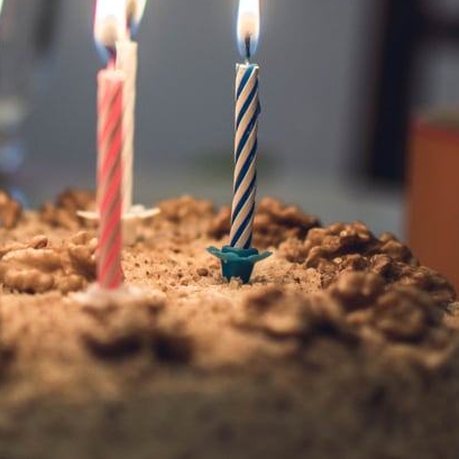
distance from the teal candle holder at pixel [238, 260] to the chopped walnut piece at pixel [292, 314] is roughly 5.0 cm
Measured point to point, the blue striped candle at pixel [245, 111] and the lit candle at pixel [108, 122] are 4.9 cm apart.
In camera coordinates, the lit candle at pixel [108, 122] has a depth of 40.4 cm.
